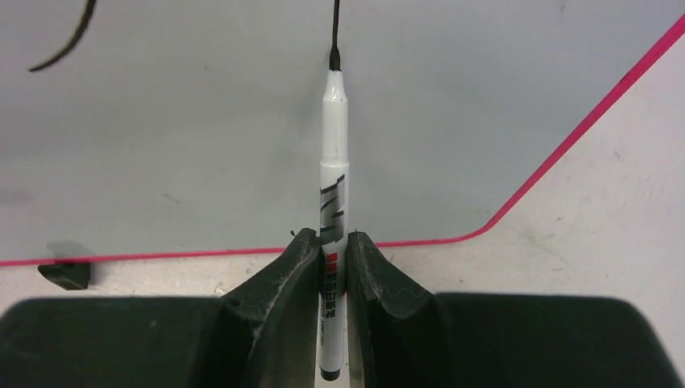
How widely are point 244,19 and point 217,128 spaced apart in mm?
46

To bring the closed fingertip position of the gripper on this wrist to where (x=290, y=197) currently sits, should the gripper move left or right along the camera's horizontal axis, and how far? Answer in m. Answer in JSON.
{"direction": "left", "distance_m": 0.021}

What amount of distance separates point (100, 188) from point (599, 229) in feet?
1.096

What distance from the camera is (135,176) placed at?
150 millimetres

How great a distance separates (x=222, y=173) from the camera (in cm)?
15.2

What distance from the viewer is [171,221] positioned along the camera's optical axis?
18.9 cm

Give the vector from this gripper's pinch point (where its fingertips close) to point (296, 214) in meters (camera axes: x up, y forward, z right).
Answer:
(0.007, 0.040, -0.020)

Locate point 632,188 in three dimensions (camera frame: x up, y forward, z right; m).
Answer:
(0.004, 0.278, 0.236)

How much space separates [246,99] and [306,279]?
0.206 feet

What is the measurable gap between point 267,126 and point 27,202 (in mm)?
127

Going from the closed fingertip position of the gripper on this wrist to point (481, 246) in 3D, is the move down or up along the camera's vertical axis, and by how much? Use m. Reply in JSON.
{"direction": "down", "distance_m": 0.022}

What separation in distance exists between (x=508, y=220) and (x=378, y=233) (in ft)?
0.366

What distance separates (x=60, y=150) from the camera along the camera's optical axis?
0.132 m

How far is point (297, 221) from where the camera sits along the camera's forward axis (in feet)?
0.646

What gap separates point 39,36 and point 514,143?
0.534ft

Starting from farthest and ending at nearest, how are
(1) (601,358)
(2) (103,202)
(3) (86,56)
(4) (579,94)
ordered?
(2) (103,202) → (4) (579,94) → (3) (86,56) → (1) (601,358)

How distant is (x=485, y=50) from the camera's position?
0.344 feet

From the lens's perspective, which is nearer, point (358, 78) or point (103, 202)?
point (358, 78)

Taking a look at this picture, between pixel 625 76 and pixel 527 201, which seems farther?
pixel 527 201

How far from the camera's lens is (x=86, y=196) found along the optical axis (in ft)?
0.529

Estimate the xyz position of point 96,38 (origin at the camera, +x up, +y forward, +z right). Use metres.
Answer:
(0.042, 0.093, -0.066)

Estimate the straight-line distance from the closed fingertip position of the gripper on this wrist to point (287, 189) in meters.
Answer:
0.034

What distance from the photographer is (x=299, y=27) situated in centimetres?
9.5

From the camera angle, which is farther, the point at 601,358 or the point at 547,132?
the point at 547,132

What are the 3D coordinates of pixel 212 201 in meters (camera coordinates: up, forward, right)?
(-0.004, 0.173, -0.063)

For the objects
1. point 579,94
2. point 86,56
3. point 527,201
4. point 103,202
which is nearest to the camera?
point 86,56

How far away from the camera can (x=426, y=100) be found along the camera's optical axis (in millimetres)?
121
